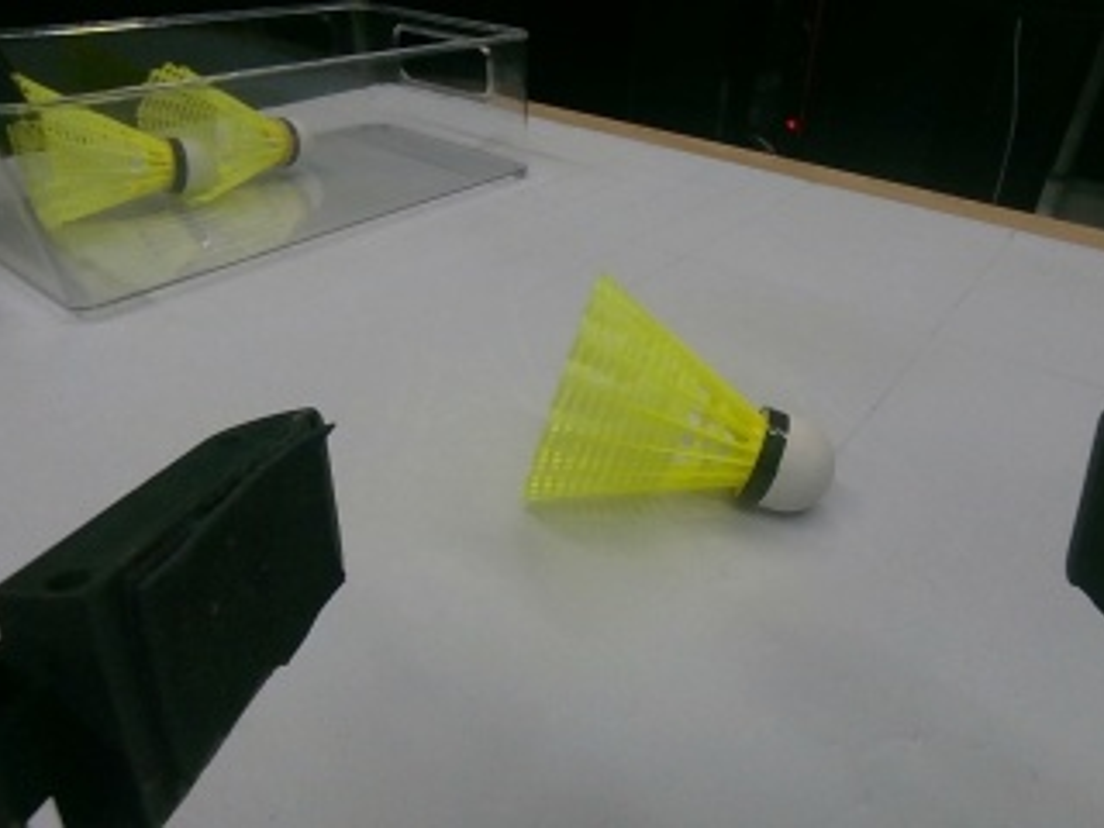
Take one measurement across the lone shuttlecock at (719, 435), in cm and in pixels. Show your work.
Physical span: about 7.7 cm
Edges: (561, 386), (834, 471)
Apparent span = sqrt((834 - 561)^2 + (471 - 386)^2) = 286 px
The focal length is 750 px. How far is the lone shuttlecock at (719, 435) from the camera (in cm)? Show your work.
Depth = focal length * physical span / apparent span = 750 * 7.7 / 286 = 20.2 cm
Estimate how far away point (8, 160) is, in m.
0.244
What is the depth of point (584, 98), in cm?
122.1
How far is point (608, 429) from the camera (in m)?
0.188
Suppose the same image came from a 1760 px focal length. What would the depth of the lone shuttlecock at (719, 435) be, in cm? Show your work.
Depth = focal length * physical span / apparent span = 1760 * 7.7 / 286 = 47.4 cm
